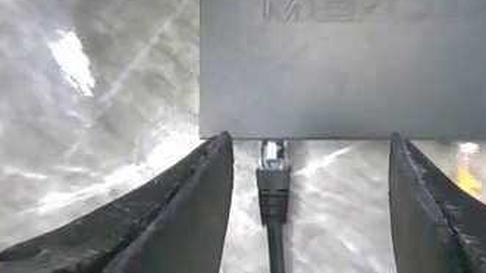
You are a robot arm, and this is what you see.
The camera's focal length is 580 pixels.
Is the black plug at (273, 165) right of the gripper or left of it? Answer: Left.
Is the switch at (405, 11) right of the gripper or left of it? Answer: Right.
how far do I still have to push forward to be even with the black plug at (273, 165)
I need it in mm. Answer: 38 mm.
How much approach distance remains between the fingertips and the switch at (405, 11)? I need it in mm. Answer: 77 mm.
